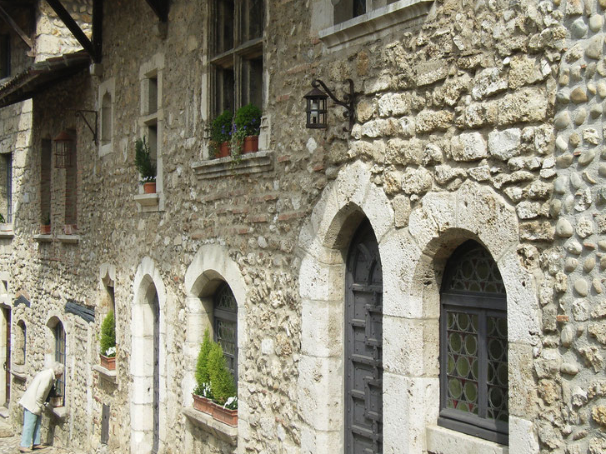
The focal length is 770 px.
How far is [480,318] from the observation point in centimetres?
433

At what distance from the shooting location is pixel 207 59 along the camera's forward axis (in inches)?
283

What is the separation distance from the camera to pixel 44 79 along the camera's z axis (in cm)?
1110

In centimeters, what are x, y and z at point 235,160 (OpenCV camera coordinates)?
(-56, -56, 642)

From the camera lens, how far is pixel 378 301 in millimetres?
5190

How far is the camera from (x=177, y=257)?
7752 mm

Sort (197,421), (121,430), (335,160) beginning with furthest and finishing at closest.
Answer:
1. (121,430)
2. (197,421)
3. (335,160)

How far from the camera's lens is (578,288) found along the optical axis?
11.6 ft

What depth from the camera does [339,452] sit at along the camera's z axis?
212 inches

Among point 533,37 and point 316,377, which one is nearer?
point 533,37

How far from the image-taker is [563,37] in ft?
11.9

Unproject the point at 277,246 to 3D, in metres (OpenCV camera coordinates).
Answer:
(-0.19, 0.15, 5.98)

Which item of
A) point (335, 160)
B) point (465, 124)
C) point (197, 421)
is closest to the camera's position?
point (465, 124)

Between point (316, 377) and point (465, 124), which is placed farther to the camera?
point (316, 377)

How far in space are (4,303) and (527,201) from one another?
12.3 metres

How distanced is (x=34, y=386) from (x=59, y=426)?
94 centimetres

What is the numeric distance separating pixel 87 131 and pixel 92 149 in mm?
393

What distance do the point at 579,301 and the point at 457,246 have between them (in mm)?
1025

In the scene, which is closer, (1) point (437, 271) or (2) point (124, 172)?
(1) point (437, 271)

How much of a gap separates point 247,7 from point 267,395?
3332 mm

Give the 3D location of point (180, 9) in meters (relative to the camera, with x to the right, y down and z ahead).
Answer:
(-1.25, -2.22, 7.88)

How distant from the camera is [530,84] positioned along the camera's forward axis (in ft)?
12.5

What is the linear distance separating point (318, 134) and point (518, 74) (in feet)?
6.25
